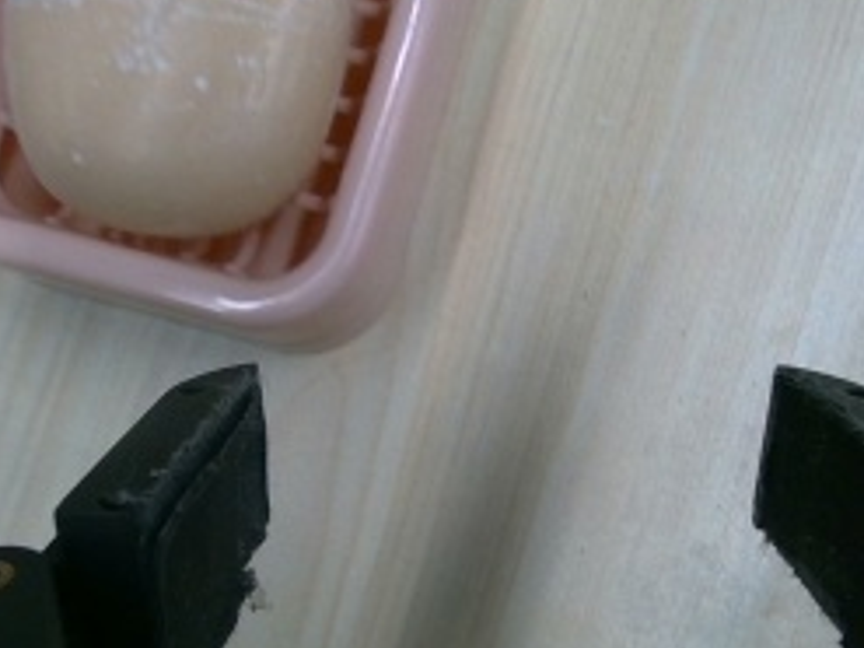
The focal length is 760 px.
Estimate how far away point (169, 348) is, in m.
0.16
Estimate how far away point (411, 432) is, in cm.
15.6
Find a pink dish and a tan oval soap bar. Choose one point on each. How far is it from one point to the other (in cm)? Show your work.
Pink dish: pixel (285, 285), depth ≈ 12.5 cm
Tan oval soap bar: pixel (176, 43), depth ≈ 11.7 cm
Difference across the image ≈ 4.0 cm
Depth difference = 12.5 - 11.7 = 0.8 cm
Straight-line distance = √(difference across the image² + depth difference²) = √(4.0² + 0.8²) = 4.1 cm
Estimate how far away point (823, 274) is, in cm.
15.6
